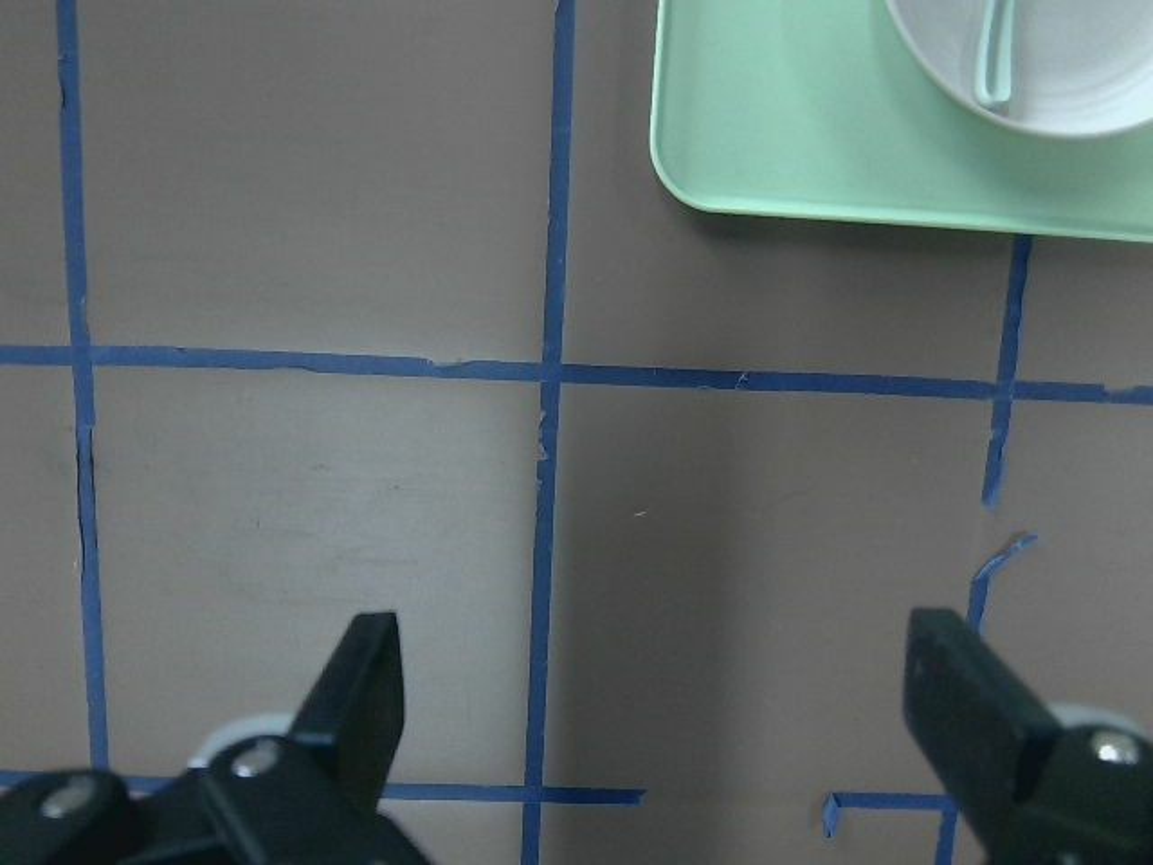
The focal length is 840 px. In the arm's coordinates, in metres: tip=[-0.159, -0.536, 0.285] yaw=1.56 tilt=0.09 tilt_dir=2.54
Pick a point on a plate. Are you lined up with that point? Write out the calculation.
Plate: pixel (1083, 53)
Where the gripper would land: (597, 432)
Gap right in the picture ≈ 0.246 m
Gap up in the picture ≈ 0.188 m
Picture right, in the arm's axes = (cos(yaw), sin(yaw)) = (cos(1.56), sin(1.56)) = (0.011, 1.000)
Picture up, in the arm's axes = (-sin(yaw), cos(yaw)) = (-1.000, 0.011)
Move = gap right × picture right + gap up × picture up = 0.246 × (0.011, 1.000) + 0.188 × (-1.000, 0.011) = (-0.185, 0.248) m
Goal = tip + move = (-0.159, -0.536) + (-0.185, 0.248) = (-0.344, -0.288) m
Length of the move = √((-0.185)² + 0.248²) = 0.309 m
Lined up (within 0.02 m)? 0.309 ≥ 0.02, so no
